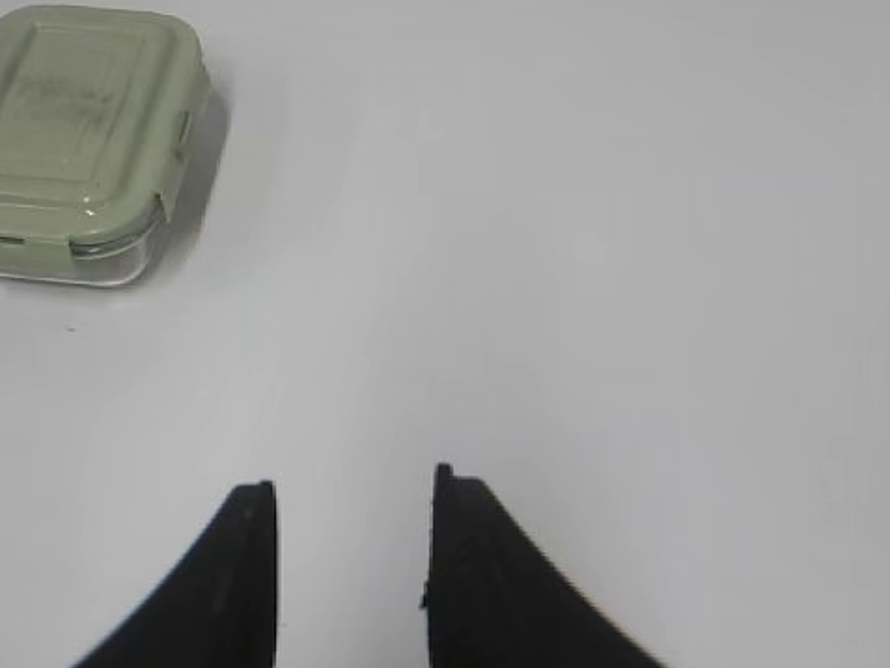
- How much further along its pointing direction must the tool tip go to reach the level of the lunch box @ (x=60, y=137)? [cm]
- 28.8 cm.
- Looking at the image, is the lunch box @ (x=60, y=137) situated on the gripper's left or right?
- Left.
